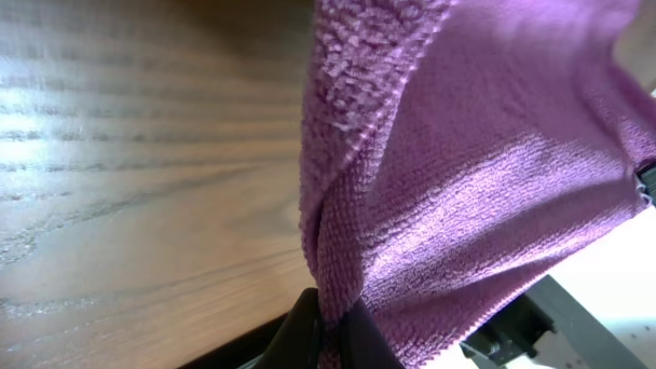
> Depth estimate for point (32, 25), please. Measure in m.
Approximately 0.066 m.
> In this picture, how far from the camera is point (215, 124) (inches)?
Around 4.4 in.
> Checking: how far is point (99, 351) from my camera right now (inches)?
6.6 in or so.
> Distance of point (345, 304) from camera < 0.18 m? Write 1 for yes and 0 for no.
1
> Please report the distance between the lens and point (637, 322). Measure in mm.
Around 2498 mm.
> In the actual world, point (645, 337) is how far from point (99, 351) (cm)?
Estimated: 342.5 cm.
